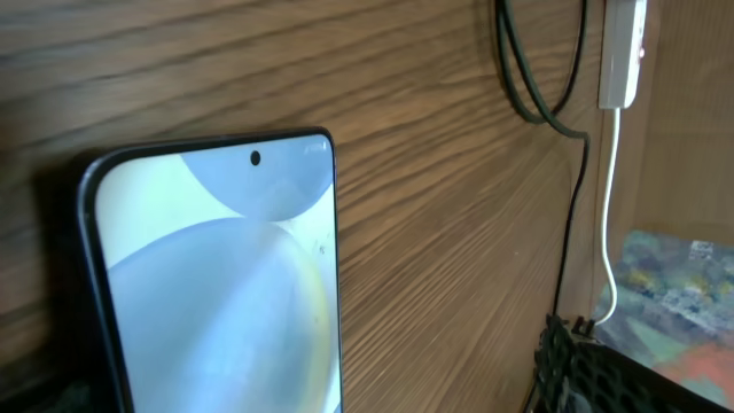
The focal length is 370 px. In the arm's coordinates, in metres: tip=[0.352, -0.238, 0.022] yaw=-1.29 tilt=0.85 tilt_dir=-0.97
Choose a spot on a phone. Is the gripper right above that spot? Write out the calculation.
Phone: pixel (208, 211)
Where the gripper would land: (304, 306)
Error right in the image ≈ -0.027 m
Error up in the image ≈ 0.034 m
Image right, in the arm's axes = (cos(yaw), sin(yaw)) = (cos(-1.29), sin(-1.29)) = (0.277, -0.961)
Image up, in the arm's axes = (-sin(yaw), cos(yaw)) = (0.961, 0.277)
Move = error right × image right + error up × image up = -0.027 × (0.277, -0.961) + 0.034 × (0.961, 0.277) = (0.025, 0.035) m
Target = tip + move = (0.352, -0.238) + (0.025, 0.035) = (0.377, -0.203) m
Length of the move = √(0.025² + 0.035²) = 0.043 m
Lined up (within 0.02 m)? 0.043 ≥ 0.02, so no
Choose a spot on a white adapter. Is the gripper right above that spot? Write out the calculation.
White adapter: pixel (623, 53)
Where the gripper would land: (304, 306)
Error right in the image ≈ 0.389 m
Error up in the image ≈ 0.126 m
Image right, in the arm's axes = (cos(yaw), sin(yaw)) = (cos(-1.29), sin(-1.29)) = (0.277, -0.961)
Image up, in the arm's axes = (-sin(yaw), cos(yaw)) = (0.961, 0.277)
Move = error right × image right + error up × image up = 0.389 × (0.277, -0.961) + 0.126 × (0.961, 0.277) = (0.229, -0.339) m
Target = tip + move = (0.352, -0.238) + (0.229, -0.339) = (0.581, -0.577) m
Length of the move = √(0.229² + (-0.339)²) = 0.409 m
Lined up (within 0.02 m)? 0.409 ≥ 0.02, so no
